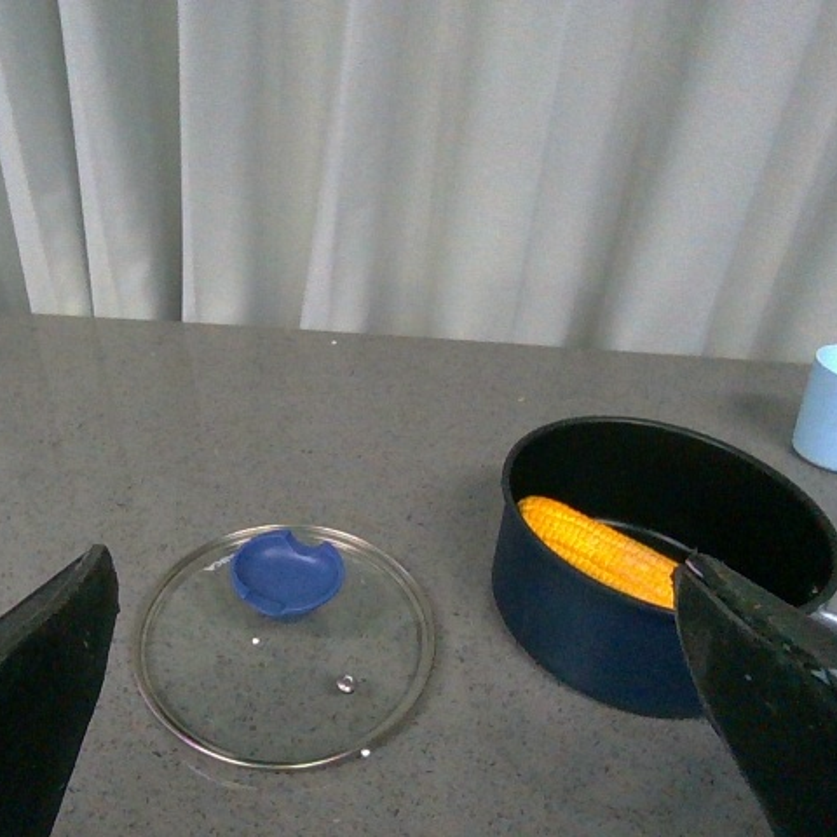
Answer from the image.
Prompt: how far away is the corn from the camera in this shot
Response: 38.9 centimeters

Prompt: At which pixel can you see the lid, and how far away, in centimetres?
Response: (286, 644), 39.0 centimeters

